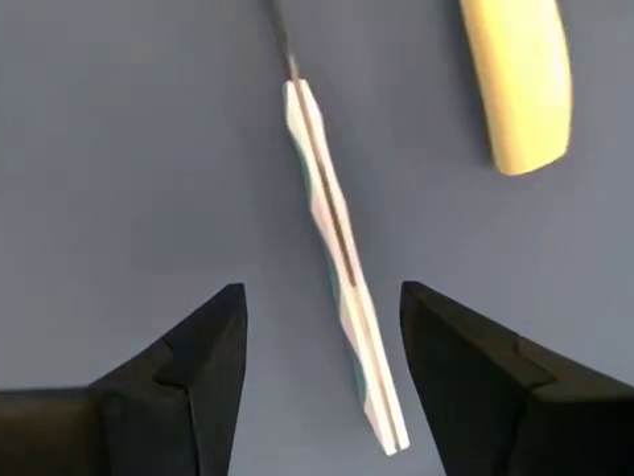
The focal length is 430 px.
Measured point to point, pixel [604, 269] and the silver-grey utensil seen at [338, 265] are 9.6 cm apart.
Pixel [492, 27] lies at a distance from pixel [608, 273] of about 9.8 cm.
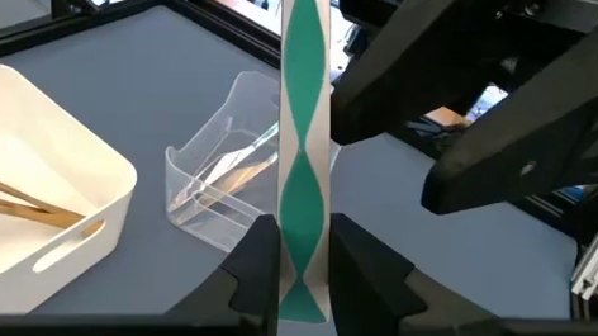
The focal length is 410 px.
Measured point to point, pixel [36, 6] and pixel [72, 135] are 226.5 cm apart.
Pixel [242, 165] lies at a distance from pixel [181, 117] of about 13.3 cm.
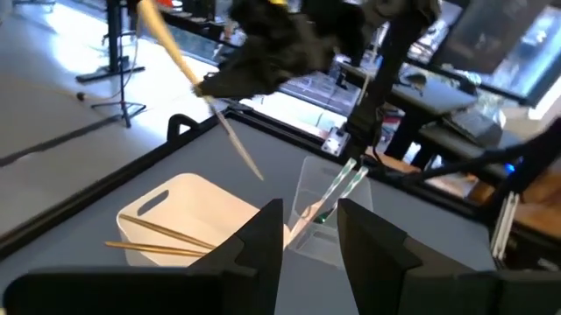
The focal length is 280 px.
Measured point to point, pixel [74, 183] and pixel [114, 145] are 42.2 cm apart.
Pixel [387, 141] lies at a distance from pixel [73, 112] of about 218.0 cm.
